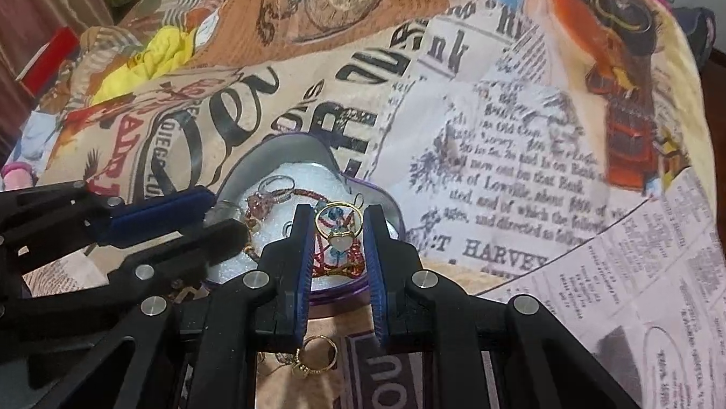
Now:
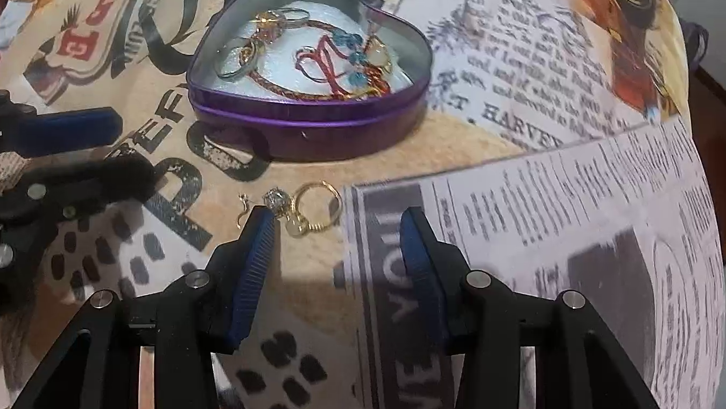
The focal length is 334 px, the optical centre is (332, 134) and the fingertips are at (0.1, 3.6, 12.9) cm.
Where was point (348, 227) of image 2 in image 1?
[344, 369]
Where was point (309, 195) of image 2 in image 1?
[311, 346]
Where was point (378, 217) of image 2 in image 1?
[368, 360]
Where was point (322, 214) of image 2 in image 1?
[322, 361]
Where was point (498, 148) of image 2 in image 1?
[478, 283]
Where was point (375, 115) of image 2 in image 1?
[355, 290]
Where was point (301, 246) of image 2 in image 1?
[307, 386]
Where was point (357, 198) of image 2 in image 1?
[350, 346]
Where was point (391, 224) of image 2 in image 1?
[379, 364]
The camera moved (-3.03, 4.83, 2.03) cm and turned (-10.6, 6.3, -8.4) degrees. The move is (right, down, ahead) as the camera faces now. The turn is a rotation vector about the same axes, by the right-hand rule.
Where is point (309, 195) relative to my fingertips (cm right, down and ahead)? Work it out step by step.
In image 1: (311, 346)
Lens distortion: too large to triangulate
Depth by eye ≈ 13.2 cm
Right of the camera = (x - centre x) * depth / focal length = (309 - 332) * 13.2 / 334 = -0.9 cm
Down from the camera = (y - centre y) * depth / focal length = (195 - 134) * 13.2 / 334 = 2.4 cm
From the fingertips = (right, down, depth) - fingertips = (-0.9, 2.4, 13.2) - (0.1, 3.6, 12.9) = (-1.0, -1.2, 0.3) cm
Would closing now pinch that exact spot? maybe
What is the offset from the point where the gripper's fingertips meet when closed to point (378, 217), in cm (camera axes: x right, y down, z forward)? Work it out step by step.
In image 1: (368, 360)
Lens distortion: noticeable, but triangulation still works here
With the camera's turn undone = (368, 360) rotated by (10.6, -6.3, 8.4) degrees = (304, 279)
Disparity in x = 304 - 378 = -74 px
Pixels from centre = 304 - 332 = -28 px
Depth = (focal length * move right - pixels from centre * move ahead) / disparity = (334 * (-3.03) - (-28) * 2.03) / (-74) = (-1012.02 - (-56.84)) / (-74) = -955.18 / (-74) = 12.9 cm
Right of the camera = (x - centre x) * depth / focal length = (378 - 332) * 12.9 / 334 = 1.8 cm
Down from the camera = (y - centre y) * depth / focal length = (217 - 134) * 12.9 / 334 = 3.2 cm
From the fingertips = (right, down, depth) - fingertips = (1.8, 3.2, 12.9) - (0.1, 3.6, 12.9) = (1.7, -0.4, 0.0) cm
Would closing now pinch that exact spot? yes
